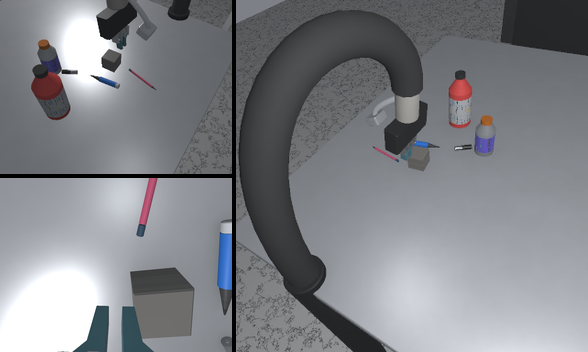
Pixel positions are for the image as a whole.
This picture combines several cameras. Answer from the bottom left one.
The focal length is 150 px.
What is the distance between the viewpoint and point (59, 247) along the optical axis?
15.6 cm

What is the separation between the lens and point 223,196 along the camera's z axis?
0.442 feet

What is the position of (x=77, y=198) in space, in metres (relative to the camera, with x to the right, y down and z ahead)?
(-0.035, -0.062, 0.139)

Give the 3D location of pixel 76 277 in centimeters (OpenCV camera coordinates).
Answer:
(-4.4, 1.4, 16.8)

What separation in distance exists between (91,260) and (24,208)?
0.080 meters

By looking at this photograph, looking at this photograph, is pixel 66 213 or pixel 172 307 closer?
pixel 172 307

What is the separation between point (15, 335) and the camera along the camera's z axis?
20.0 cm

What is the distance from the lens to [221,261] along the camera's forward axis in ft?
0.475

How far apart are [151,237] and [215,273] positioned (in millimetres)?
80

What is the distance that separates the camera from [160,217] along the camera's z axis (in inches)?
5.62

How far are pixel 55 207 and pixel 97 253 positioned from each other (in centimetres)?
5.9

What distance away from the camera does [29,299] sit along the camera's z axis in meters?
0.180

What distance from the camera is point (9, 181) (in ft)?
0.446

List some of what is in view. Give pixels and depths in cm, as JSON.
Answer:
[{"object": "block", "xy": [162, 302], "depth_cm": 12.0}, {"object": "marker", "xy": [225, 264], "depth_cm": 14.2}]

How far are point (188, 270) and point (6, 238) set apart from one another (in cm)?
19.3

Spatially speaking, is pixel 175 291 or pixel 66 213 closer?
pixel 175 291

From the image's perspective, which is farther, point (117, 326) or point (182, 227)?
point (117, 326)

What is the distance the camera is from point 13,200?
0.142 m
